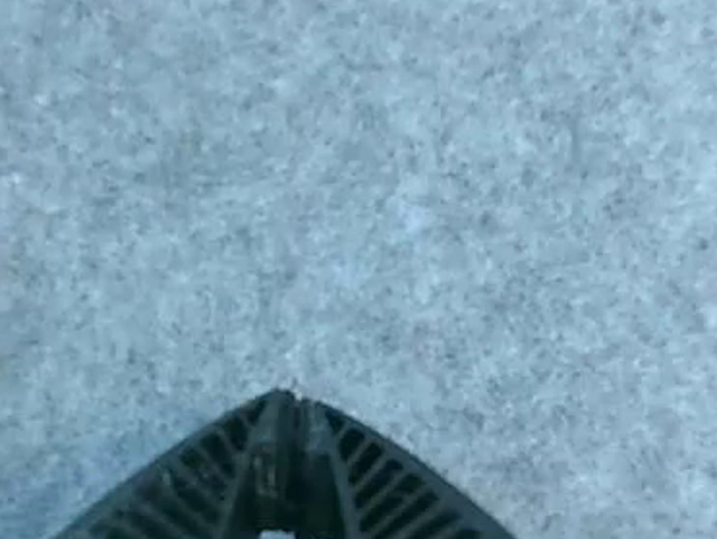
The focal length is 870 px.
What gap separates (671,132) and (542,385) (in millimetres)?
48

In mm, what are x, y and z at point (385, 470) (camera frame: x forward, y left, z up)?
(107, -3, -25)

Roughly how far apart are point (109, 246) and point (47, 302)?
1.3cm

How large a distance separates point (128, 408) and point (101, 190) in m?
0.036

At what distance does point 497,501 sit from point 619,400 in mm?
25

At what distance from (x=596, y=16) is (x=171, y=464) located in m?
0.103

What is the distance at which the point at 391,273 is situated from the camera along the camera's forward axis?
142 mm

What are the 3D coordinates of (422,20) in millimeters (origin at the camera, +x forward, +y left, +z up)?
(148, -11, 43)

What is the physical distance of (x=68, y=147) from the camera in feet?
0.468

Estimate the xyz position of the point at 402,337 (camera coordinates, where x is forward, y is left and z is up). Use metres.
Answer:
(0.141, -0.007, -0.011)

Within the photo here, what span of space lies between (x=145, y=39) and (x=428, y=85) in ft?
0.158

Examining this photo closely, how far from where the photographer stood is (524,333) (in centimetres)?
14.2

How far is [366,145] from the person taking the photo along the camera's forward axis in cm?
14.5

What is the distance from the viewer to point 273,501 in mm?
111

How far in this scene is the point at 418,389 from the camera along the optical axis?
0.458 feet

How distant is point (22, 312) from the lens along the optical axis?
139 millimetres

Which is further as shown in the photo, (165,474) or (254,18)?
(254,18)

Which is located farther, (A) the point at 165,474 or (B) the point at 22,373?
(B) the point at 22,373

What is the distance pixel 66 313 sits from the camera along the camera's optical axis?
13.9 centimetres

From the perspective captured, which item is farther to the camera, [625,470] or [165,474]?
[625,470]

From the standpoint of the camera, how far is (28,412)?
137 mm
